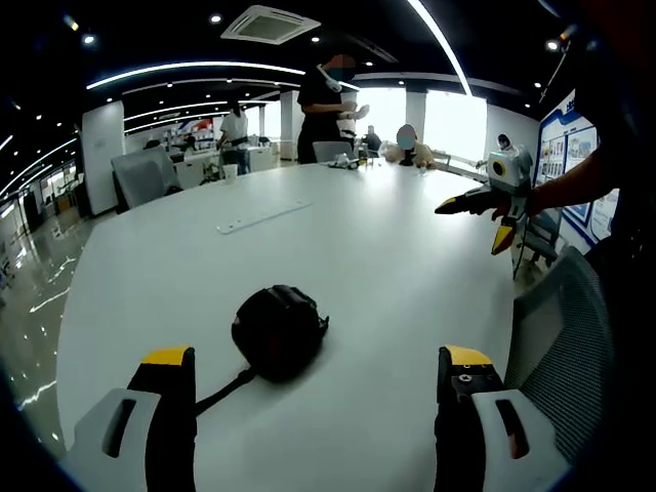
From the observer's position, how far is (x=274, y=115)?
5.41 meters

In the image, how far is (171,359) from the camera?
76 millimetres

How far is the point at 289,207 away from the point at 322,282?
349mm

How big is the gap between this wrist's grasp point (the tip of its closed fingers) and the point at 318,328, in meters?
0.10

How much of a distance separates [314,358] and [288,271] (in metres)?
0.17

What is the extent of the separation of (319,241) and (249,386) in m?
0.32

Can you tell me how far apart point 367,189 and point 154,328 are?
0.83 metres

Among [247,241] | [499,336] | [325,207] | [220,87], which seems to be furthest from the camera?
[220,87]

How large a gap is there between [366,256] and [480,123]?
5.58 meters

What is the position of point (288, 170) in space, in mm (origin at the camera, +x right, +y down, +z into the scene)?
(-195, -443, 1154)

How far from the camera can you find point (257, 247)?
1.378 feet

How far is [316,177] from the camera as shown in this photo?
3.251 feet

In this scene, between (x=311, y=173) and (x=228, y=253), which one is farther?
(x=311, y=173)

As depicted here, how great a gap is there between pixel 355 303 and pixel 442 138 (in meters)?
5.59

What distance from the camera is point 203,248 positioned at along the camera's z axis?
16.10 inches

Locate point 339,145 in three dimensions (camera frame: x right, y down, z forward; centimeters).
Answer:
(12.5, -78.4, 149.4)

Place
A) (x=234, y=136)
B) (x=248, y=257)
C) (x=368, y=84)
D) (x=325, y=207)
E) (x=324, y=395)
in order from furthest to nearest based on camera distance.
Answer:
1. (x=368, y=84)
2. (x=234, y=136)
3. (x=325, y=207)
4. (x=248, y=257)
5. (x=324, y=395)

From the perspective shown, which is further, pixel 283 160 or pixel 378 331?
pixel 283 160

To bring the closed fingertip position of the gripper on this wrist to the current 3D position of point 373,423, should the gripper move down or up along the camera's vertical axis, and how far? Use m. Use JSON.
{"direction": "down", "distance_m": 0.108}

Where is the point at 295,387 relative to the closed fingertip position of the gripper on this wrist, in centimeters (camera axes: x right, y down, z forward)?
(-3.2, 8.3, 7.2)

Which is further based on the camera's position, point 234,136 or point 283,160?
point 283,160

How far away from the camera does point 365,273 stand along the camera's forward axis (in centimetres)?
35.9

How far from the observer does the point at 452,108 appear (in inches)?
144.83

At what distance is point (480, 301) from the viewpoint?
289mm

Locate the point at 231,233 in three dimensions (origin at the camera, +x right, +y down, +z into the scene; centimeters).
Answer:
(-21.5, -3.7, 47.3)

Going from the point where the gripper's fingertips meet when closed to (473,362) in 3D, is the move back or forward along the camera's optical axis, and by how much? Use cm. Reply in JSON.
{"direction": "back", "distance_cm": 4.0}

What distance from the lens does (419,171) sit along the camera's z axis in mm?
1446
